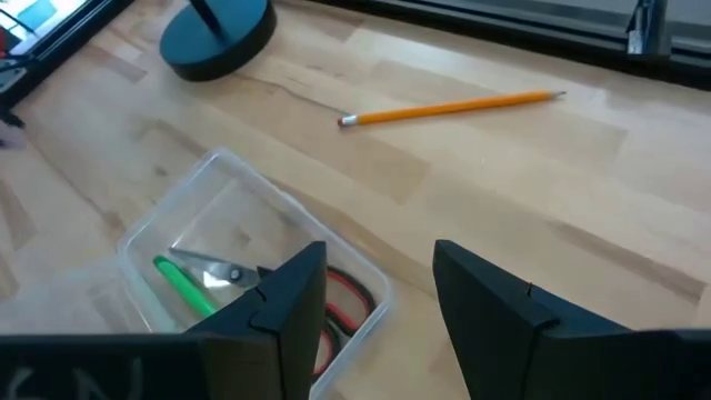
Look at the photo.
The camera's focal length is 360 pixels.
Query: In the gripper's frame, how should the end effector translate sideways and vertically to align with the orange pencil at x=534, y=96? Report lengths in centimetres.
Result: Go 13.6 cm to the right and 3.2 cm up.
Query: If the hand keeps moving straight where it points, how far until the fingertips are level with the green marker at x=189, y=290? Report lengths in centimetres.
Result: 15.5 cm more.
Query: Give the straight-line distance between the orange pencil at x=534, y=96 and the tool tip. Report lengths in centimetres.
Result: 24.8 cm, roughly.
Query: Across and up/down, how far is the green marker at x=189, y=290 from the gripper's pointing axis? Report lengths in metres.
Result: To center the green marker at x=189, y=290 on the tool axis, the gripper moves 0.145 m to the left and 0.119 m down.
